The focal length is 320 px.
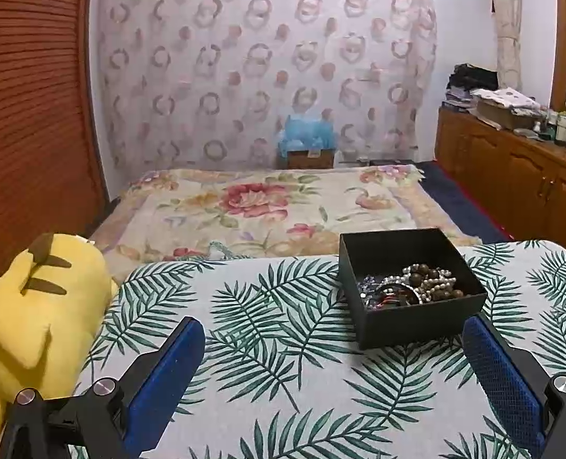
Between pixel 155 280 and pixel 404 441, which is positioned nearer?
pixel 404 441

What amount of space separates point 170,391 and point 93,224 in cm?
121.3

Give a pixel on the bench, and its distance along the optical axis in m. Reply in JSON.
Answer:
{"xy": [314, 394], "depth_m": 0.253}

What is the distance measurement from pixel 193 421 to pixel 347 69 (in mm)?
2142

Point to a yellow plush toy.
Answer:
(41, 311)

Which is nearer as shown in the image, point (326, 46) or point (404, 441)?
point (404, 441)

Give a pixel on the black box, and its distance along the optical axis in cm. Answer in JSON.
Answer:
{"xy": [419, 322], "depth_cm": 26.9}

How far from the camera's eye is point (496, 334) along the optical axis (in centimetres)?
8.2

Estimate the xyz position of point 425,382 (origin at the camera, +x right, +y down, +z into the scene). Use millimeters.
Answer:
(124, 141, 248)

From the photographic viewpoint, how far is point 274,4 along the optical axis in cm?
168.5

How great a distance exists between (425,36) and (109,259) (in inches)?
88.19

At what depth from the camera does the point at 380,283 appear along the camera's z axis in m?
0.342

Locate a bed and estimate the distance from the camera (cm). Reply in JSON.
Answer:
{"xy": [261, 206], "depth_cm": 120.6}

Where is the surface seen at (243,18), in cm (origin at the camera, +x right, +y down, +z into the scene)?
(-29.8, -132.2, 171.7)

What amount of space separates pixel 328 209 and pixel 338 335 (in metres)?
0.898

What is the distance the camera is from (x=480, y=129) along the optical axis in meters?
1.633

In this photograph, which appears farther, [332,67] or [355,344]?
[332,67]

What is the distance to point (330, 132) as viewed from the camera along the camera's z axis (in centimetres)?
205.9

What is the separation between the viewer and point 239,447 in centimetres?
21.2

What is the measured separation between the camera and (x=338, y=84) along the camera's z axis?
1978 mm

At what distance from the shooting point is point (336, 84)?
6.479ft
